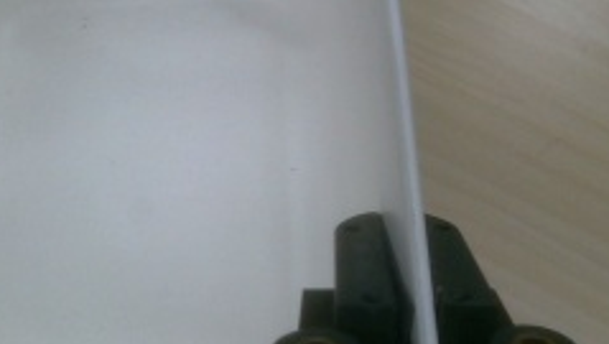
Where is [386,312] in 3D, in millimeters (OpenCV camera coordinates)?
(11, 19, 74)

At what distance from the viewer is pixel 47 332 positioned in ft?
0.727

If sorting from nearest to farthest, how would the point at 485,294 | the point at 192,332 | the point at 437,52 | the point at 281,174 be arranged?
the point at 485,294
the point at 192,332
the point at 281,174
the point at 437,52

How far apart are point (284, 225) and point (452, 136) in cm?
8.7

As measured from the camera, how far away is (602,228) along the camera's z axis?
0.226 meters

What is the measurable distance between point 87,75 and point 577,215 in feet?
0.765

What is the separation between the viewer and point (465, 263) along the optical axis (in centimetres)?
8.5

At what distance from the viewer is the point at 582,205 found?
0.760 feet

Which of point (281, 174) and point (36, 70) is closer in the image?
point (281, 174)

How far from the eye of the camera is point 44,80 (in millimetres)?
275

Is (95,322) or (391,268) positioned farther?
(95,322)

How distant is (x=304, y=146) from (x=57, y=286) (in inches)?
4.67

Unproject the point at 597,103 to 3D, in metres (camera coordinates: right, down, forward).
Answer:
(0.138, -0.032, 0.255)

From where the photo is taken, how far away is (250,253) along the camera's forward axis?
0.229 meters

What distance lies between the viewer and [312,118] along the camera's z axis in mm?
255

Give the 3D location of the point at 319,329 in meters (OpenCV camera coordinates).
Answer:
(0.002, 0.021, 0.073)

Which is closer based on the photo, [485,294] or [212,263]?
[485,294]

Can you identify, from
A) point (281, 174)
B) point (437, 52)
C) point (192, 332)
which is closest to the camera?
point (192, 332)

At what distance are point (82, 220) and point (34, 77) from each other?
81mm

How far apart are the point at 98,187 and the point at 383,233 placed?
183mm

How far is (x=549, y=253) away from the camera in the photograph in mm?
222

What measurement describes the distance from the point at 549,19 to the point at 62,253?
25.5 cm

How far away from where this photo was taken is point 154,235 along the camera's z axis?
0.777ft
